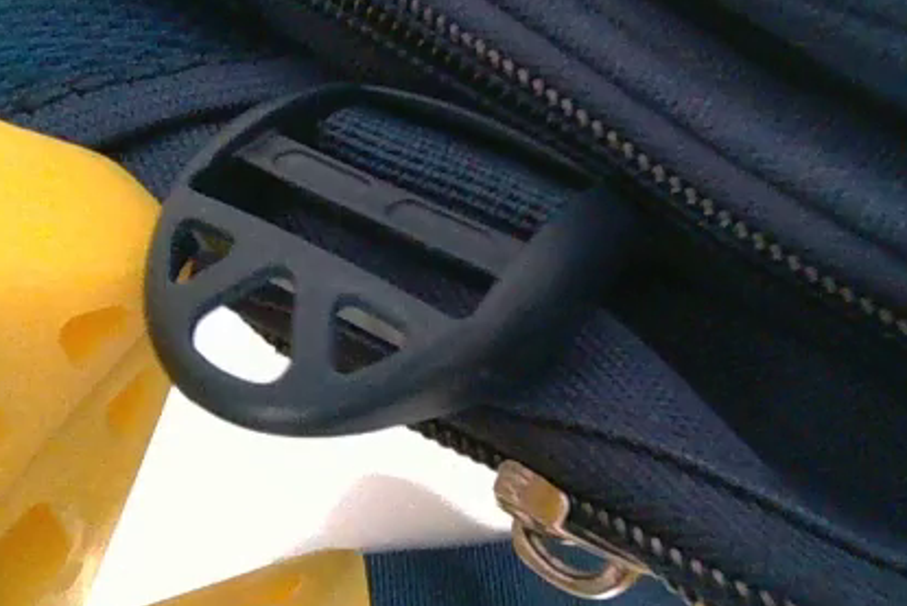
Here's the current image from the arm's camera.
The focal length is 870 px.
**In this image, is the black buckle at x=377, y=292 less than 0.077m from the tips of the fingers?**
Yes

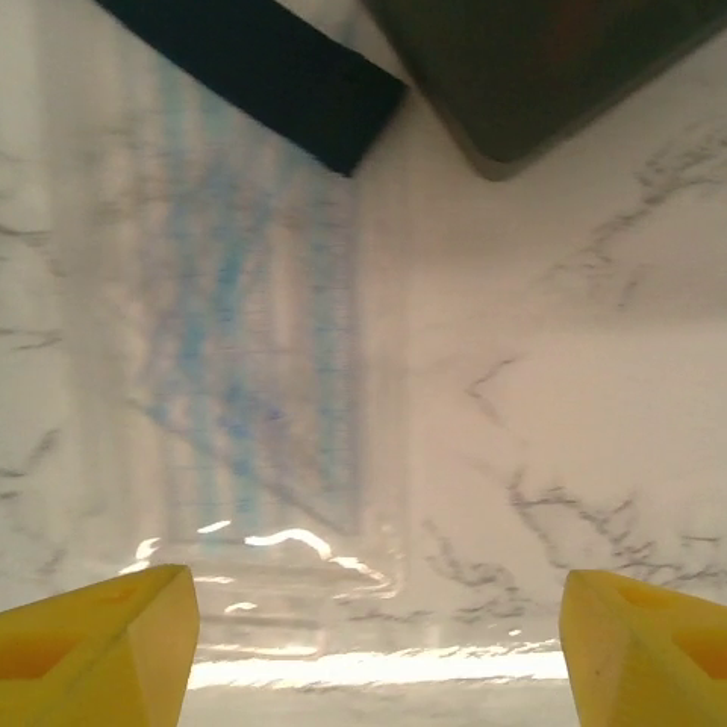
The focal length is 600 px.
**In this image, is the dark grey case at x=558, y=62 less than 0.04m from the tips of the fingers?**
No

